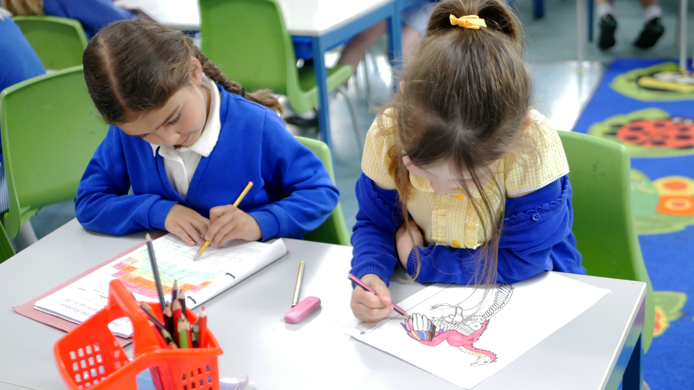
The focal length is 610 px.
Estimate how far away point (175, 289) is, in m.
0.725
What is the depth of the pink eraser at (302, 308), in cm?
91.9
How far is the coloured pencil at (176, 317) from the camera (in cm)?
72.9
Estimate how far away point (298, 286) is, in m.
0.984
